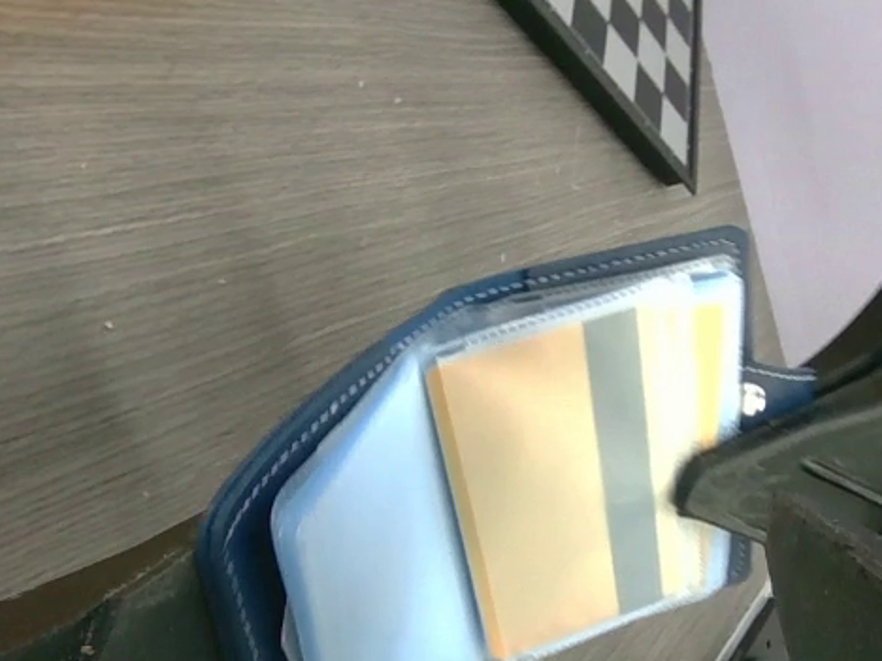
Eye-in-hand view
The card holder seen at (342,513), left of the hand or right of it?
To reach the card holder seen at (342,513), the hand has to go left.
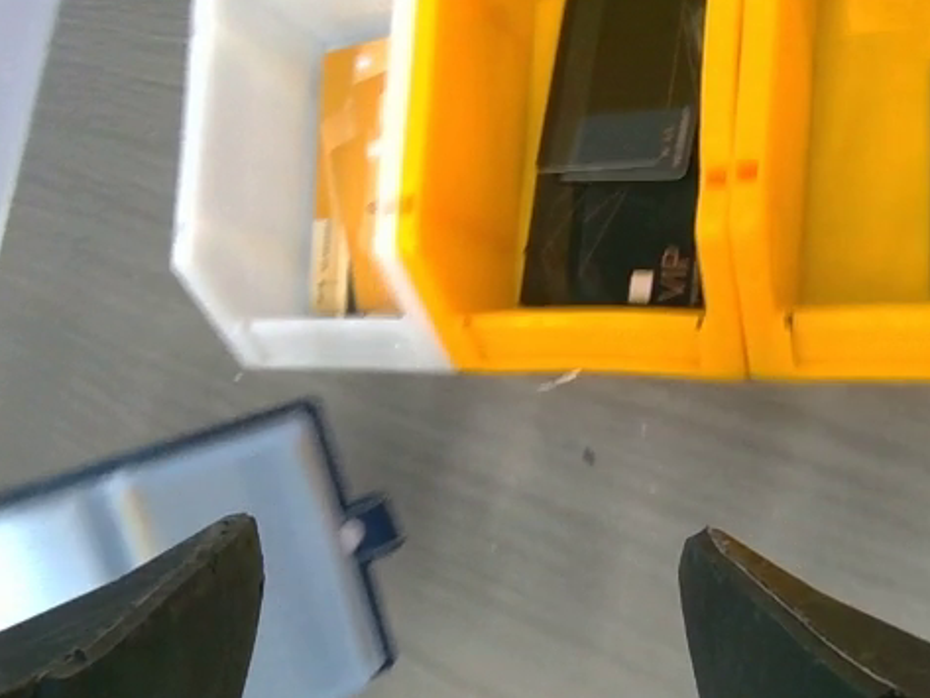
The white bin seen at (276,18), left of the hand or right of it?
To reach the white bin, the hand has to go left.
